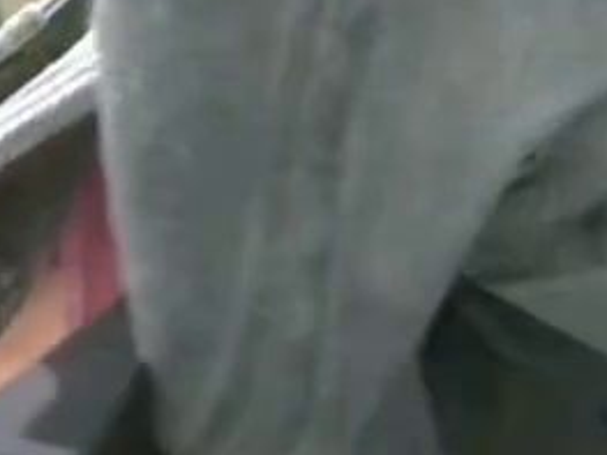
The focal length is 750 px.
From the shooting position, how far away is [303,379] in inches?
3.65

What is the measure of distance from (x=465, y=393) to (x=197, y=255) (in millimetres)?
40

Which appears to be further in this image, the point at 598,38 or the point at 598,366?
the point at 598,38

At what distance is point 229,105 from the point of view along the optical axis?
7.9 cm

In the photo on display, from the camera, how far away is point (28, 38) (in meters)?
0.137

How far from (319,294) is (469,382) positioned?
0.072 ft

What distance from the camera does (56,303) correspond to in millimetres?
164

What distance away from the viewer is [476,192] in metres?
0.093

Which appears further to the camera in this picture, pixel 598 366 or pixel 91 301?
pixel 91 301

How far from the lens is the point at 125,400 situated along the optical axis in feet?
0.226

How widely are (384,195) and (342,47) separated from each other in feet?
0.061

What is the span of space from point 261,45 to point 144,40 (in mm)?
12

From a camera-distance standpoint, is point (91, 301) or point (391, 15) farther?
point (91, 301)

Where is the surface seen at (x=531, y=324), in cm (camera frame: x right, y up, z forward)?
(2.5, -1.1, 8.6)

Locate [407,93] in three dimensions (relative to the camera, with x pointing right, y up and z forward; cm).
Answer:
(1.2, 1.6, 8.8)

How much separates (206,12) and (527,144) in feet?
0.147

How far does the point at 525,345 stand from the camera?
82 mm

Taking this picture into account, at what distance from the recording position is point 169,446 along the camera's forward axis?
87 mm

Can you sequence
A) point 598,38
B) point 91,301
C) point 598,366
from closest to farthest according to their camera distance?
point 598,366 < point 598,38 < point 91,301

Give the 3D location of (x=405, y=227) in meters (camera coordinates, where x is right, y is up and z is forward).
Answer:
(0.012, 0.000, 0.091)

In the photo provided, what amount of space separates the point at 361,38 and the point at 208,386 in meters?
0.044

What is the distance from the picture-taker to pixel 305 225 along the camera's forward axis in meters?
0.087

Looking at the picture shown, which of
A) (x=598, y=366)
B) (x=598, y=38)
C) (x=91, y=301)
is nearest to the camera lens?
(x=598, y=366)
